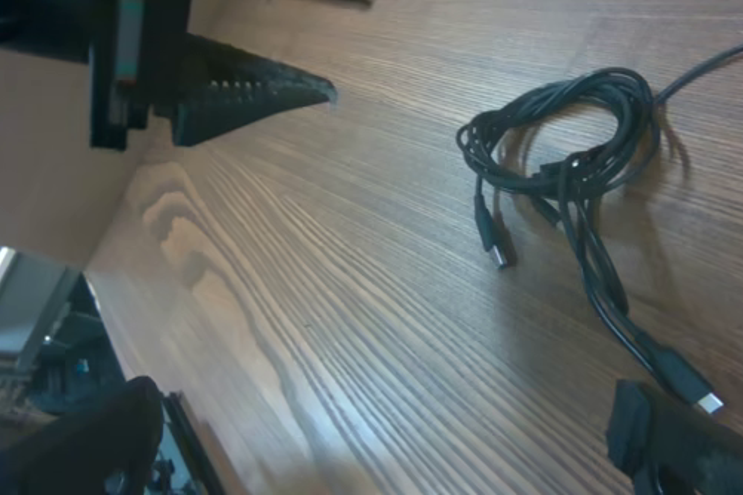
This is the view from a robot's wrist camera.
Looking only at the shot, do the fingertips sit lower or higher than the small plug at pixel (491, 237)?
lower
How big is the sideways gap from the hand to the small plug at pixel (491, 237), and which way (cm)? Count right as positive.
6.2
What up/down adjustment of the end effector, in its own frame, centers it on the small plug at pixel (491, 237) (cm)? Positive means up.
-6.4
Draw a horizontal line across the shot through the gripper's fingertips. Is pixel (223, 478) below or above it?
below
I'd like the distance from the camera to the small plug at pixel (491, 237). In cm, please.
31.0
